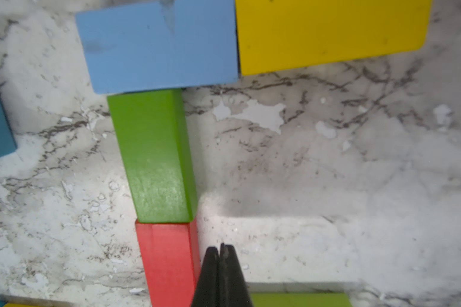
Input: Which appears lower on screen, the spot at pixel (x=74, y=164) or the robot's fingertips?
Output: the robot's fingertips
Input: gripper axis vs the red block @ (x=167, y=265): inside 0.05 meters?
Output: yes
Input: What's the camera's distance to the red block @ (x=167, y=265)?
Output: 0.110 meters
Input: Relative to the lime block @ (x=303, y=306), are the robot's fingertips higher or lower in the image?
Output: higher
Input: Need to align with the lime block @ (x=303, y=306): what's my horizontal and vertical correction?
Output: right: 0.051 meters, down: 0.044 meters
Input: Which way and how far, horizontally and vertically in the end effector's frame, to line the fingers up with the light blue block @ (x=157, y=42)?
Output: left: 0.022 meters, up: 0.087 meters
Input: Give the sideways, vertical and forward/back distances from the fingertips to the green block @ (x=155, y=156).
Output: left: 0.027 meters, up: 0.044 meters, forward: 0.015 meters
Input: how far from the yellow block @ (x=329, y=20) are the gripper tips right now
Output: 0.101 meters
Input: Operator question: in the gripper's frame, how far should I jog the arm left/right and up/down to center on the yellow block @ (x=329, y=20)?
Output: right: 0.037 meters, up: 0.093 meters
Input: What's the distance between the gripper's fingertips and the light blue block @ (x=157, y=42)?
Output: 0.092 meters
